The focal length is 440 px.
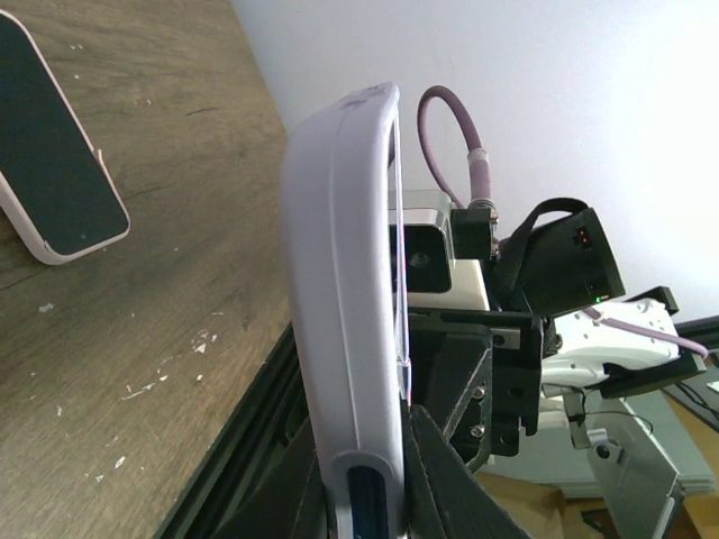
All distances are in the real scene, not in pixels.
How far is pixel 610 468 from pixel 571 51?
78.5 centimetres

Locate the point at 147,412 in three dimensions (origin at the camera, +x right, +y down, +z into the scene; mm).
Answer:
(-150, 96, 302)

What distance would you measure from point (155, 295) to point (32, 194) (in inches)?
4.34

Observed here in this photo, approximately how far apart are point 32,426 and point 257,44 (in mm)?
614

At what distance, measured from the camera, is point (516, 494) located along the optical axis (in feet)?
10.87

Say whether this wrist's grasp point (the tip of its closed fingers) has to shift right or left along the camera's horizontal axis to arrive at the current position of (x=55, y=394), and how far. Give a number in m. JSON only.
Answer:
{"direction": "left", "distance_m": 0.176}

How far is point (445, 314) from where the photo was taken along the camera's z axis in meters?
0.21

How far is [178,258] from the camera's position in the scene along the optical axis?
373mm

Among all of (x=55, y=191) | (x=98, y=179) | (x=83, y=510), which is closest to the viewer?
(x=83, y=510)

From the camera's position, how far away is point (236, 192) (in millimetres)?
486

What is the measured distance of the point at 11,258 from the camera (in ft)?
0.80

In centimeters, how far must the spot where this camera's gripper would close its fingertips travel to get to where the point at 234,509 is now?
4.4

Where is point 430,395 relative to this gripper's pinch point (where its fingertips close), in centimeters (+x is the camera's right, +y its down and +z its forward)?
(2.6, 1.3, 7.8)

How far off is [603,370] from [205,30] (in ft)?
1.95

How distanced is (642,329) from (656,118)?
14.88 inches

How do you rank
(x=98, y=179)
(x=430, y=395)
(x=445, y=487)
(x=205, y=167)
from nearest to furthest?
(x=445, y=487) → (x=430, y=395) → (x=98, y=179) → (x=205, y=167)

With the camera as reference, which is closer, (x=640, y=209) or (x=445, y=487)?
(x=445, y=487)

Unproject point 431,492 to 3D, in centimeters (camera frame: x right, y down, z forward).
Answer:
(1.0, 3.3, 6.5)

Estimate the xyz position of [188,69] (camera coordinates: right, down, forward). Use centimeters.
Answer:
(-18.5, -21.5, 46.0)

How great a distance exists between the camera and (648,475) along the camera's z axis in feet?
2.41

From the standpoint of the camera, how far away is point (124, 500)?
0.27 metres

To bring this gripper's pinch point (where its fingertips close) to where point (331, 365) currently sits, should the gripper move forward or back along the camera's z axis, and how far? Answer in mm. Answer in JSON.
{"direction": "back", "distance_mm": 33}

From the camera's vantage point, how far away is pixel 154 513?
285 millimetres

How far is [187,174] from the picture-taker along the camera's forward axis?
0.41 m

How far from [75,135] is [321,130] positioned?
307 millimetres

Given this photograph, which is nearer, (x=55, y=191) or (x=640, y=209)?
(x=55, y=191)

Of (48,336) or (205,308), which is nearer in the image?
(48,336)
